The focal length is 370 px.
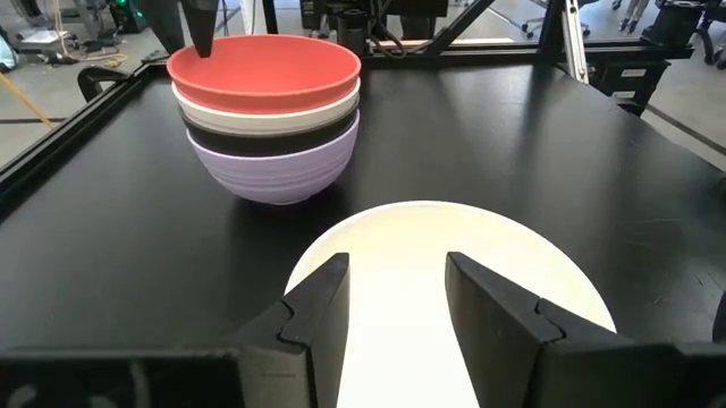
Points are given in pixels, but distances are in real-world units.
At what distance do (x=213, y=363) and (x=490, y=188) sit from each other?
1.202ft

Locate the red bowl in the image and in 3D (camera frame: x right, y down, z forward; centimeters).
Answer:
(263, 70), at (-10.1, -13.5, 36.1)

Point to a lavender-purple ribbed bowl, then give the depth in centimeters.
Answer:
[273,175], 28.9 centimeters

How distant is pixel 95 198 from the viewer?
36.3cm

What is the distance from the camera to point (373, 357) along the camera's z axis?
229 mm

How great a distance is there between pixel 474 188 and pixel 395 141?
123mm

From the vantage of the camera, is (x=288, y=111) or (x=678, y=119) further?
(x=678, y=119)

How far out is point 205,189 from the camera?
375mm

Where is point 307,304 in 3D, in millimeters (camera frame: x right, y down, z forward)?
(-11, 19, 72)

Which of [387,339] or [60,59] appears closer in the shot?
[387,339]

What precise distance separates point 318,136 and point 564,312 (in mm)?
241

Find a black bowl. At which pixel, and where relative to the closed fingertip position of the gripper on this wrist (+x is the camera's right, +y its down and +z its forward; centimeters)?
(267,141), offset (-8.3, -6.8, 16.1)

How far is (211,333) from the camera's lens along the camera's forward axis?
24.6 cm

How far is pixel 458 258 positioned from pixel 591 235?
10.83 inches

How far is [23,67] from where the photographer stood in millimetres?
3176

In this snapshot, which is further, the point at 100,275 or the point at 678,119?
the point at 678,119

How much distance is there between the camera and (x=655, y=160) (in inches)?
16.13

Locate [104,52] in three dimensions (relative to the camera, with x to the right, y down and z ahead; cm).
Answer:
(-244.5, -145.2, 340.1)

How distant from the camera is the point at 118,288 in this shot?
27.7 centimetres

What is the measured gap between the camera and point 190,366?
0.116 ft
